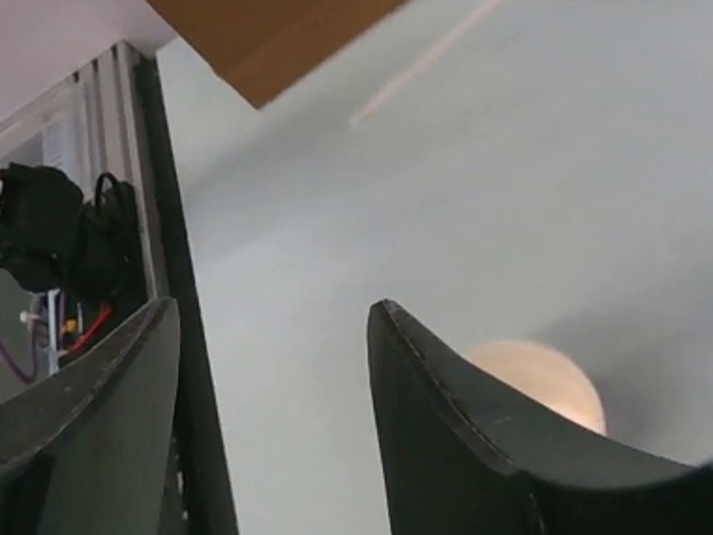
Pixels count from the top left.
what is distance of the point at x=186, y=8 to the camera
about 56.5 cm

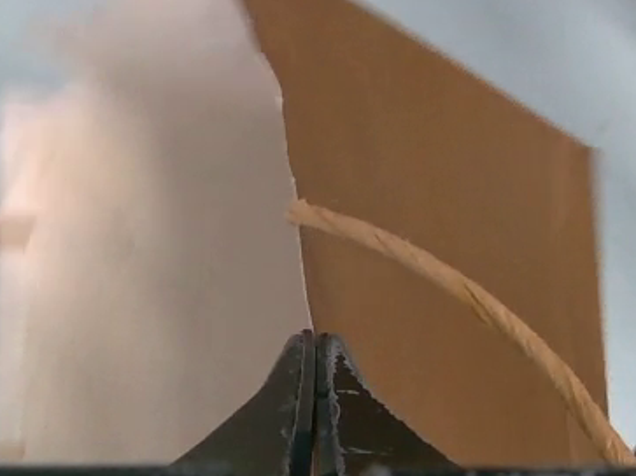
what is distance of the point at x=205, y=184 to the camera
about 42.9 cm

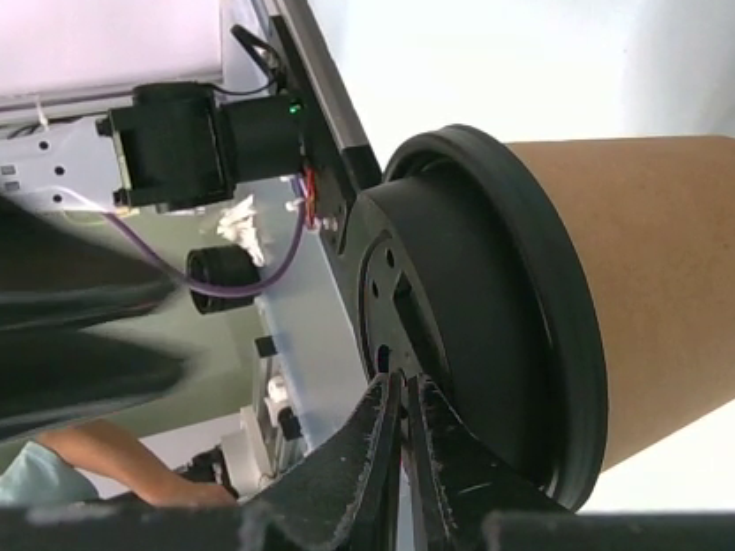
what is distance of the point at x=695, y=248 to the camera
about 13.6 cm

